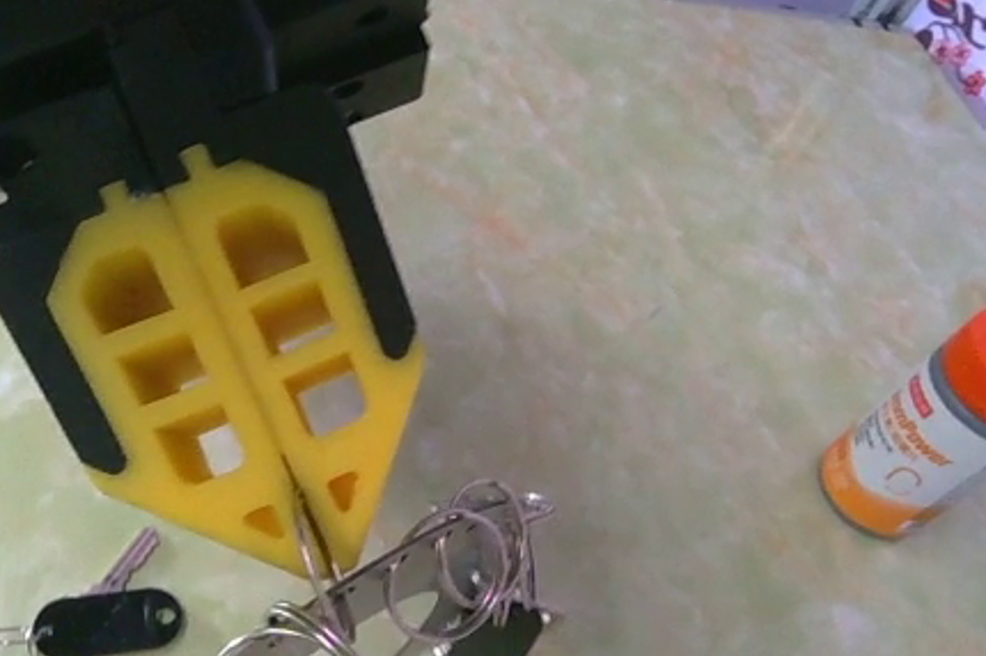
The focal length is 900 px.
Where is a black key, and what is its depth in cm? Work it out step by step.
Pixel: (81, 627)
Edge pixels: (32, 634), (182, 613)
Size in pixels = √((182 - 32)² + (634 - 613)²) = 151 px
Actual size ≈ 4.9 cm
Depth = focal length · actual size / size in pixels = 900 · 4.9 / 151 = 29.2 cm
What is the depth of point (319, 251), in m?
0.123
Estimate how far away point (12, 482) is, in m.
0.330
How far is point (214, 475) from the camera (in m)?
0.132
